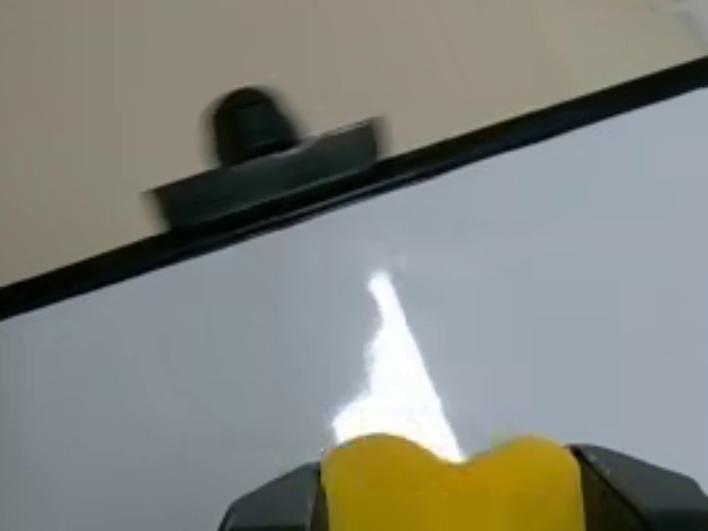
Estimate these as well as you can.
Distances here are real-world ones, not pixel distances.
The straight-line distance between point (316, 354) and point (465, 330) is 1.8 cm.
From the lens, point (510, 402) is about 12.1 cm away.
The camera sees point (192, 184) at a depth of 13.5 cm.
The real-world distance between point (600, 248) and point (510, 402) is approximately 2.4 cm.
